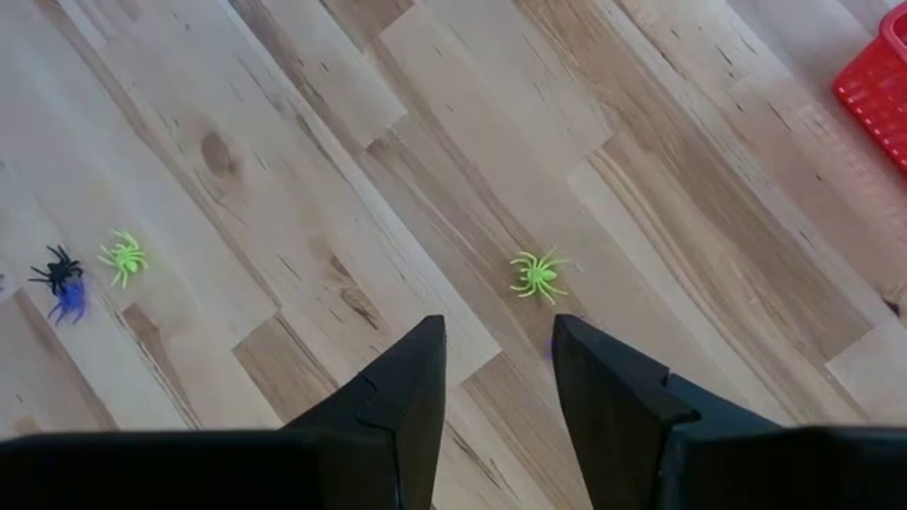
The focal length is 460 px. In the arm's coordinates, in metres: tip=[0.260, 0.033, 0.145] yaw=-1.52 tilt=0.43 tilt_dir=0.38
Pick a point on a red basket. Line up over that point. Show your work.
Red basket: pixel (870, 82)
Where the gripper would land: (519, 301)
Offset right in the picture ≈ 0.176 m
Offset up in the picture ≈ 0.111 m
Picture right, in the arm's axes = (cos(yaw), sin(yaw)) = (cos(-1.52), sin(-1.52)) = (0.051, -0.999)
Picture up, in the arm's axes = (-sin(yaw), cos(yaw)) = (0.999, 0.051)
Move = offset right × picture right + offset up × picture up = 0.176 × (0.051, -0.999) + 0.111 × (0.999, 0.051) = (0.120, -0.170) m
New position = tip + move = (0.260, 0.033) + (0.120, -0.170) = (0.380, -0.137) m
Distance to move = √(0.120² + (-0.170)²) = 0.208 m
Lined up already (within 0.02 m)? 0.208 ≥ 0.02, so no
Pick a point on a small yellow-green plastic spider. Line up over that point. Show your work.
Small yellow-green plastic spider: pixel (128, 255)
Where the gripper would land: (519, 301)
Offset right in the picture ≈ -0.245 m
Offset up in the picture ≈ 0.026 m
Picture right, in the arm's axes = (cos(yaw), sin(yaw)) = (cos(-1.52), sin(-1.52)) = (0.051, -0.999)
Picture up, in the arm's axes = (-sin(yaw), cos(yaw)) = (0.999, 0.051)
Move = offset right × picture right + offset up × picture up = -0.245 × (0.051, -0.999) + 0.026 × (0.999, 0.051) = (0.013, 0.246) m
New position = tip + move = (0.260, 0.033) + (0.013, 0.246) = (0.273, 0.279) m
Distance to move = √(0.013² + 0.246²) = 0.246 m
Lined up already (within 0.02 m)? 0.246 ≥ 0.02, so no
